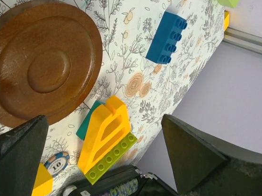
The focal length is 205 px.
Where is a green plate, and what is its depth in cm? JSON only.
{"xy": [111, 159], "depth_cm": 29.8}
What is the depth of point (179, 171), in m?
0.115
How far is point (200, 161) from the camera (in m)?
0.089
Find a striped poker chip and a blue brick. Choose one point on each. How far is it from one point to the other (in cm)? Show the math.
Striped poker chip: at (56, 163), depth ≈ 24.9 cm
Blue brick: at (166, 36), depth ≈ 25.8 cm
Gap in the image plane ≈ 20.8 cm
Depth gap = 25.8 - 24.9 = 0.9 cm
Total distance = sqrt(gap in the image plane^2 + depth gap^2) = sqrt(20.8^2 + 0.9^2) = 20.8 cm
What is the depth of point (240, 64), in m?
0.483
